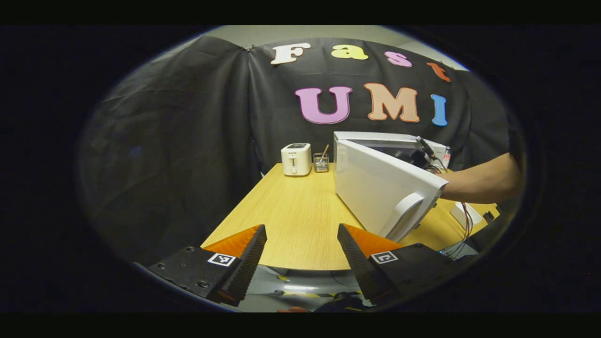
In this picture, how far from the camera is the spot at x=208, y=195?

Roughly 63.9 centimeters

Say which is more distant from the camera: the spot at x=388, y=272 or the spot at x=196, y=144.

The spot at x=196, y=144

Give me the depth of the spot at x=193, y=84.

Roughly 41.7 centimeters

